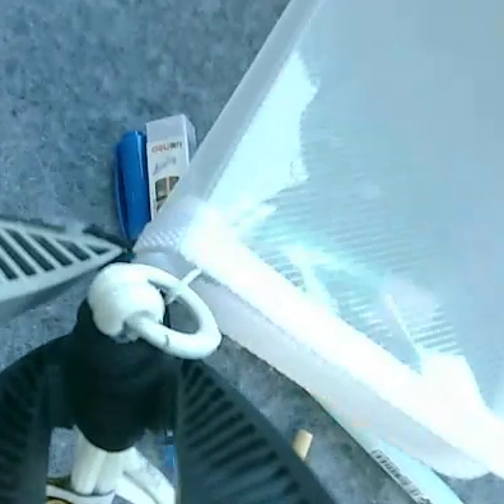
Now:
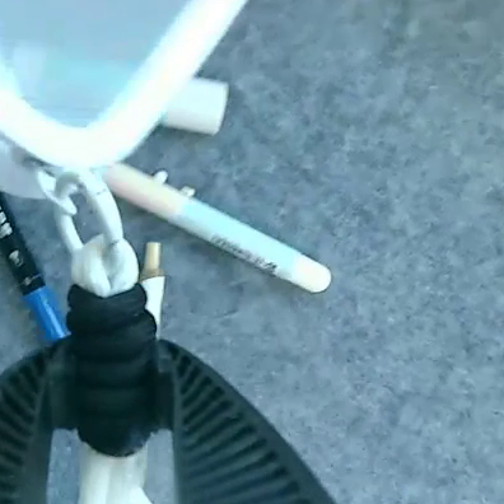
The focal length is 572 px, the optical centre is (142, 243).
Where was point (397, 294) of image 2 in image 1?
out of view
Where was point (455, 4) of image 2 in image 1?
out of view
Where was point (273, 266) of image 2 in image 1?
[427, 503]
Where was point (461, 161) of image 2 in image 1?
out of view
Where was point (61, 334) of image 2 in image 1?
hidden
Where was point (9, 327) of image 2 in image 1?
hidden
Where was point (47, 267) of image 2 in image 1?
hidden
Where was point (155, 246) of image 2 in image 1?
[308, 436]
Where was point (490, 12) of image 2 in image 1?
out of view
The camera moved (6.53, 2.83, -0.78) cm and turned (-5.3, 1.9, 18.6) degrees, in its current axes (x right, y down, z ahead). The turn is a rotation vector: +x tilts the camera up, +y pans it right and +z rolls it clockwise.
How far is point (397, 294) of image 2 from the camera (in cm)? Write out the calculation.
In image 1: out of view, so can't triangulate
Estimated depth ≈ 23.5 cm
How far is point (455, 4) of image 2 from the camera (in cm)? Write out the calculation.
In image 1: out of view, so can't triangulate
Estimated depth ≈ 24.3 cm
